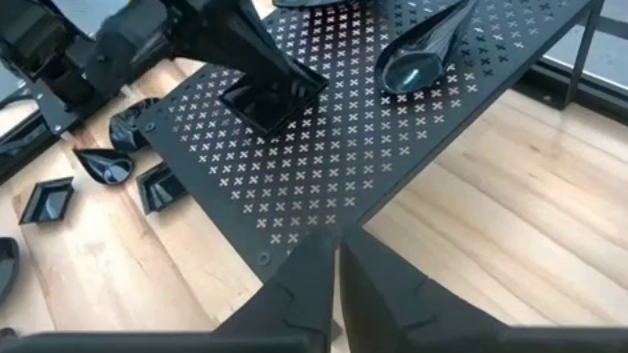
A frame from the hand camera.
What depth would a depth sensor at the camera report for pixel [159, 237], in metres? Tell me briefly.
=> The camera is separated from pixel [159, 237] by 0.466 metres.
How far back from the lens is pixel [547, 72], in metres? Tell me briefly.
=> The z-distance from the camera to pixel [547, 72] is 0.421 metres.
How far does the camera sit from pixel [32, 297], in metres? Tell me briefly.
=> The camera sees pixel [32, 297] at a depth of 0.469 metres.
